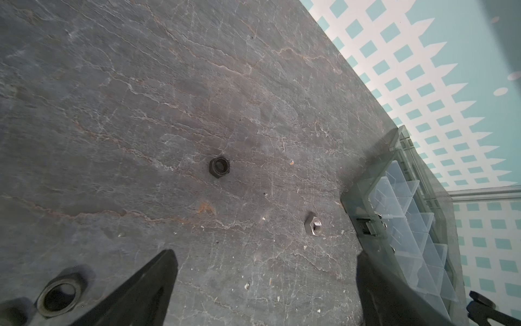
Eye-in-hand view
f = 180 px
Nearer to the end effector: the black nut at pixel (219,164) or the small silver nut at pixel (313,222)? Tell me briefly.
The black nut — that one's closer.
